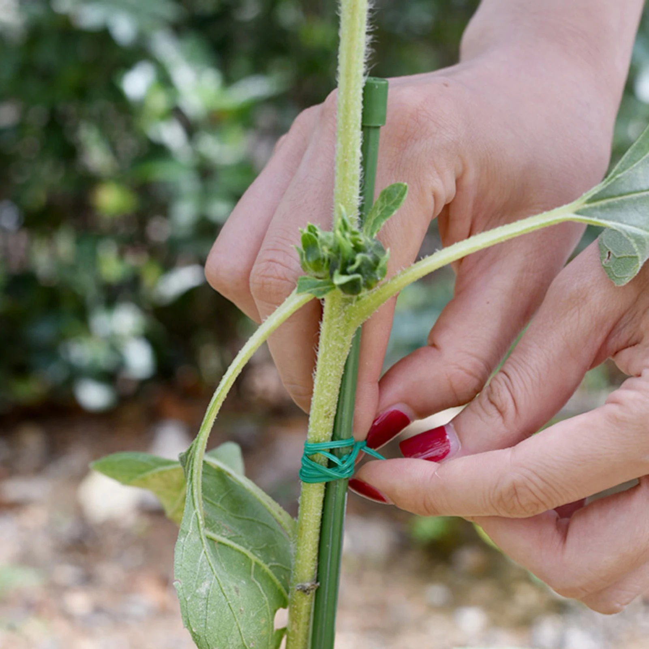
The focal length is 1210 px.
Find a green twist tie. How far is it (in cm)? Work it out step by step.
Location: (339, 463)
Edges: (300, 469), (373, 449)
Size in the image = √((373 − 300)² + (469 − 449)²) = 76 px
Physical size ≈ 1.9 cm
Distance from the camera = focal length × physical size ÷ size in the image = 1210 × 1.9 ÷ 76 = 30.2 cm
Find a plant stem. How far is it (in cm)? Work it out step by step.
Location: (463, 251)
Edges: (352, 313), (581, 202)
Size in the image = √((581 − 352)² + (313 − 202)²) = 254 px
Physical size ≈ 5.9 cm
Distance from the camera = focal length × physical size ÷ size in the image = 1210 × 5.9 ÷ 254 = 28.1 cm
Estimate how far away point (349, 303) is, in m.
0.29
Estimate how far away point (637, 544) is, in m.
0.31
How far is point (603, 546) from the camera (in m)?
0.31
